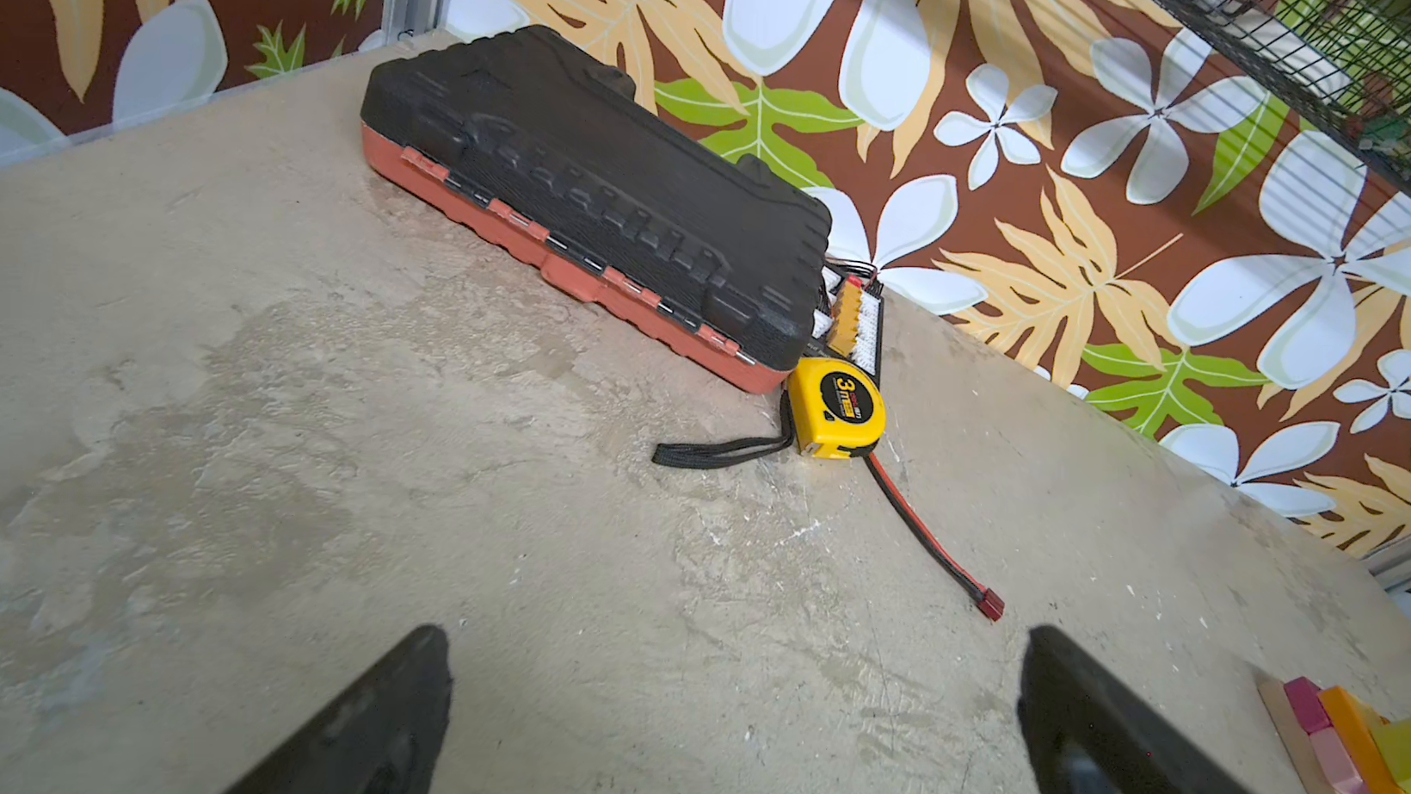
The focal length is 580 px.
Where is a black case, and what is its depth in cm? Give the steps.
Position in the image: (512, 108)
Endpoints: (415, 57), (817, 301)
Span in the image = sqrt((817 - 415)^2 + (301 - 57)^2) = 470 px
Actual span ≈ 25.7 cm
Distance = focal length * actual span / span in the image = 580 * 25.7 / 470 = 31.7 cm
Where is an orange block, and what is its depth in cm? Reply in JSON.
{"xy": [1355, 718], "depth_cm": 34.2}
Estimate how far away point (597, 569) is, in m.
0.23
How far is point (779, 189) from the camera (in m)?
0.43
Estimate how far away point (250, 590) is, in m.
0.17
